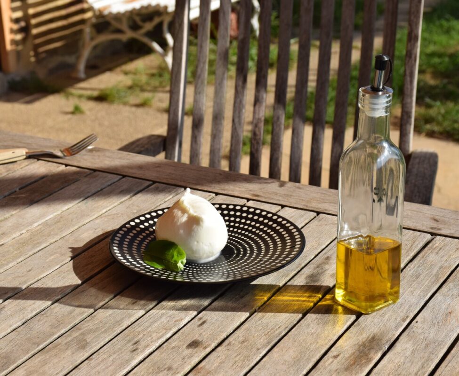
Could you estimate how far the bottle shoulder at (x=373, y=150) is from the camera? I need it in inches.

approx. 46.4 in

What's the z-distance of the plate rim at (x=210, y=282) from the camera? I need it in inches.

approx. 48.3 in

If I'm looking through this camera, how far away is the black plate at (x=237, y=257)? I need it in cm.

approx. 131.1 cm

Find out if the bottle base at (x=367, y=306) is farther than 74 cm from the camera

yes

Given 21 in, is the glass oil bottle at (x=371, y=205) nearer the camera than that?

no

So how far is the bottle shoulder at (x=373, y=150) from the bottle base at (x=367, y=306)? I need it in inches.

approx. 6.9 in

